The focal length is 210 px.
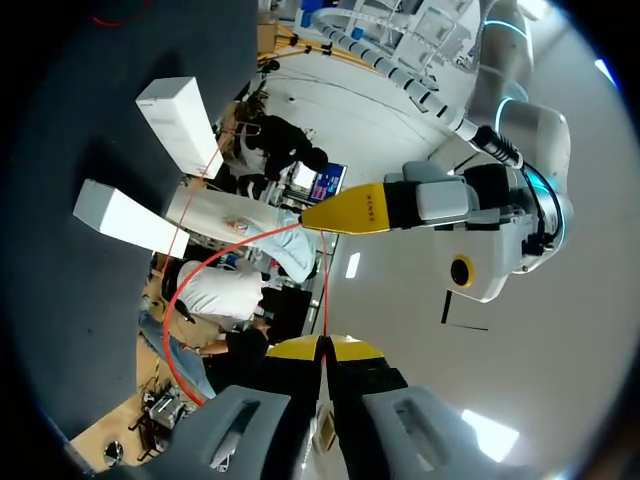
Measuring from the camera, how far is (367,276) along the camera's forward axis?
3.940m

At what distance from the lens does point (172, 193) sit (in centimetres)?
43.9

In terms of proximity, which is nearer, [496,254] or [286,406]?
[286,406]

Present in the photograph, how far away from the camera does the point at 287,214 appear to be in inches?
49.38

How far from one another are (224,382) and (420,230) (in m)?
2.729

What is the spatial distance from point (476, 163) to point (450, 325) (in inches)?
67.51

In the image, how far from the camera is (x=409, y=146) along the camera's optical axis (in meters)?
2.783

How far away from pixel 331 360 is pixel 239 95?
6.369 feet

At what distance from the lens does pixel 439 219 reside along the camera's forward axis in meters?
0.106

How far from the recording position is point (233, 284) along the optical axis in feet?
4.539

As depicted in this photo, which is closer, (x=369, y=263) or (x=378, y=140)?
(x=378, y=140)

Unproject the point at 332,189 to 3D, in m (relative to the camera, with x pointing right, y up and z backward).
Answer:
(0.090, 0.686, -2.578)

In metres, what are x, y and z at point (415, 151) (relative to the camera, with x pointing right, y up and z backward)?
(1.403, 1.444, -2.841)

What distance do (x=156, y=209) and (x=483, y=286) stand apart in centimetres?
60.7

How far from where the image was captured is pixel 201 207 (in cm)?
106.9

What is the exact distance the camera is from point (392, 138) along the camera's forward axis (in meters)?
2.734

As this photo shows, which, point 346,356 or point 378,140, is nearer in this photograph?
point 346,356

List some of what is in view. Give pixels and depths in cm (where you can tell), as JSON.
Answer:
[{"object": "blocks", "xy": [178, 124], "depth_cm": 25.7}, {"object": "tape", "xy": [166, 337]}]
